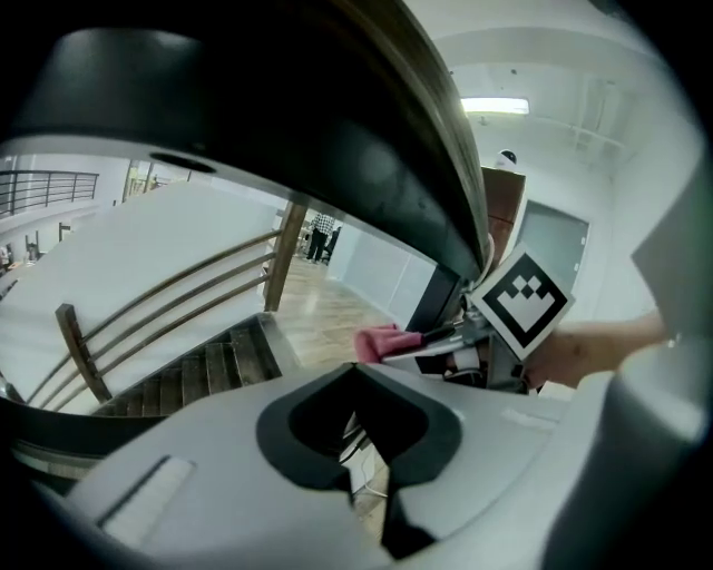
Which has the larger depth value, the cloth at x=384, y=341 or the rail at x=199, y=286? the rail
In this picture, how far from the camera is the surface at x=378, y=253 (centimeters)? 291.7 centimeters
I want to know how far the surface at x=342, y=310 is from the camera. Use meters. 2.174 meters
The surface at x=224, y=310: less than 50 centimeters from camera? no
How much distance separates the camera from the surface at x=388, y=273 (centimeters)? 275.9 centimeters
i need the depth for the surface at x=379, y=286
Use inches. 112.2 inches
